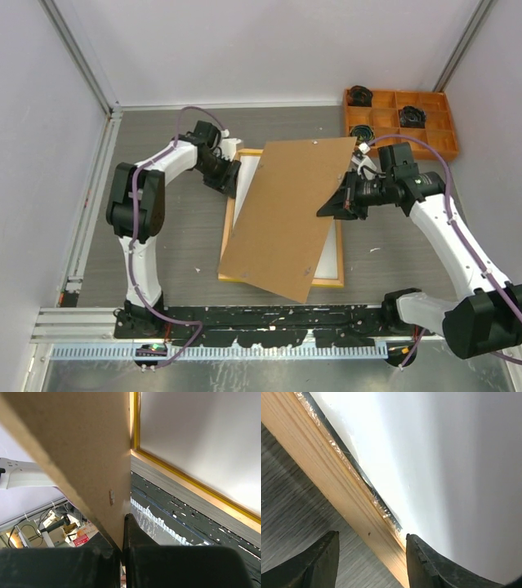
Q1. If I'm looking through this camera, how far away is the white sheet at [453, 452]? No need to be exact.
A1. 16 centimeters

Q2. If I'm looking through this camera, how far away is the spot at pixel [438, 477]? No need to be exact.
A2. 16 centimeters

Q3. If I'm looking through this camera, how far away is the spot at pixel [277, 418]? No need to be exact.
A3. 9 centimeters

Q4. If I'm looking through this camera, how far away is the spot at pixel [508, 503]? No need to be exact.
A4. 20 centimeters

Q5. If I'm looking through this camera, how far away is the spot at pixel [396, 432]? No need to be exact.
A5. 13 centimeters

Q6. If I'm looking through this camera, how far away is the spot at pixel [431, 498]? No need to be exact.
A6. 16 centimeters

